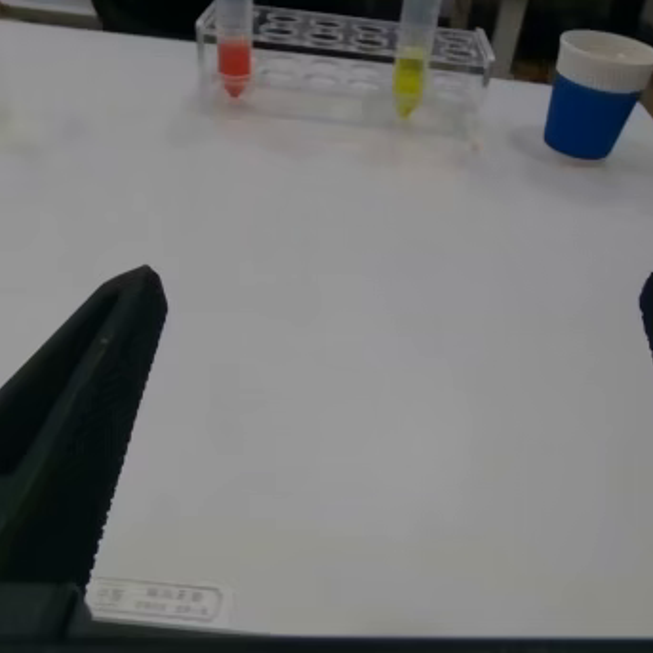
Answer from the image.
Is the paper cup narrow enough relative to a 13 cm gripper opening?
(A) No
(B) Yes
B

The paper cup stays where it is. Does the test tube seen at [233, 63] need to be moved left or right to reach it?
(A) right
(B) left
A

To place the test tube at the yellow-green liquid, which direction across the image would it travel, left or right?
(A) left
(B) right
B

